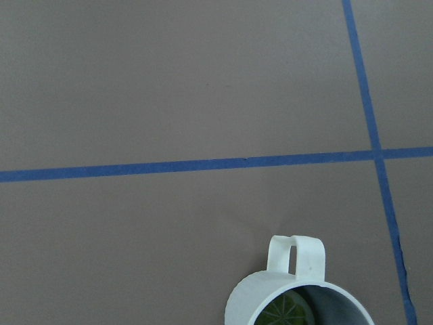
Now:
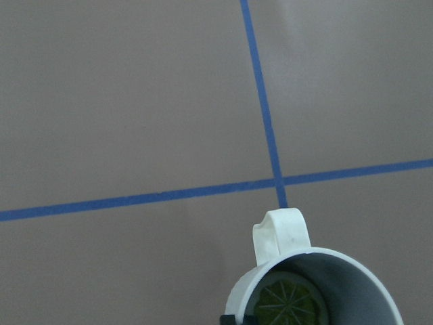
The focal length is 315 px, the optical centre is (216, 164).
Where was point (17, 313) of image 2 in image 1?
[93, 278]
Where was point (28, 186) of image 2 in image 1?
[105, 141]
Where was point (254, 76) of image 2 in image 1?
[349, 37]
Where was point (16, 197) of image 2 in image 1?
[92, 152]
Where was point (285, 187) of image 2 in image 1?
[385, 161]
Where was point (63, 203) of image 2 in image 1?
[142, 162]
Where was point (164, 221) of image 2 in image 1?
[252, 190]
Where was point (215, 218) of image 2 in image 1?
[307, 190]
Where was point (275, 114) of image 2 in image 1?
[372, 80]
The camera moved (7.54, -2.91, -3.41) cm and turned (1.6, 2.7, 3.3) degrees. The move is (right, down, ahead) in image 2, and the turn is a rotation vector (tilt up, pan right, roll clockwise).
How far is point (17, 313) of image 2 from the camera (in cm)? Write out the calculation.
In image 1: (93, 278)
Lens distortion: small
With the camera's turn undone = (93, 278) rotated by (-1.6, -2.7, -3.3) degrees = (81, 298)
Disparity in x = 81 - 17 = 64 px
Pixels from centre = 81 - 216 = -135 px
Depth = (focal length * move right - pixels from centre * move ahead) / disparity = (315 * 7.54 - (-135) * (-3.41)) / 64 = (2375.1 - 460.35) / 64 = 1914.75 / 64 = 29.9 cm
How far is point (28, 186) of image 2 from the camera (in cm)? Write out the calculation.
In image 1: (105, 141)
Lens distortion: small
With the camera's turn undone = (105, 141) rotated by (-1.6, -2.7, -3.3) degrees = (87, 156)
Disparity in x = 87 - 28 = 59 px
Pixels from centre = 87 - 216 = -129 px
Depth = (focal length * move right - pixels from centre * move ahead) / disparity = (315 * 7.54 - (-129) * (-3.41)) / 59 = (2375.1 - 439.89) / 59 = 1935.21 / 59 = 32.8 cm
